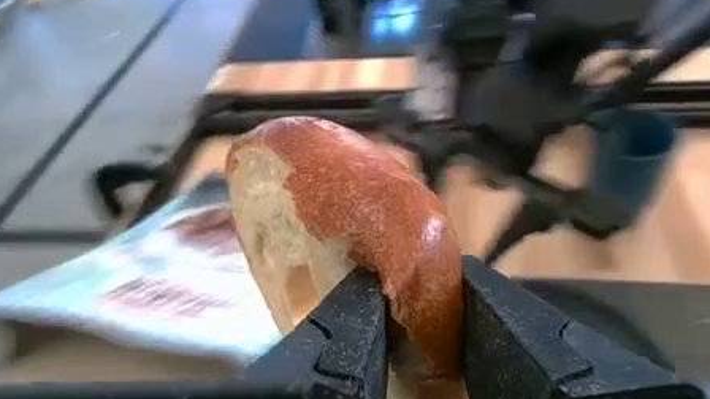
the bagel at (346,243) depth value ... 0.104 m
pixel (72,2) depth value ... 3.619 m
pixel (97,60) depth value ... 2.914 m
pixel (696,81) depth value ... 0.629 m
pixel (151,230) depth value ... 0.481 m
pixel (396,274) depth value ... 0.092 m
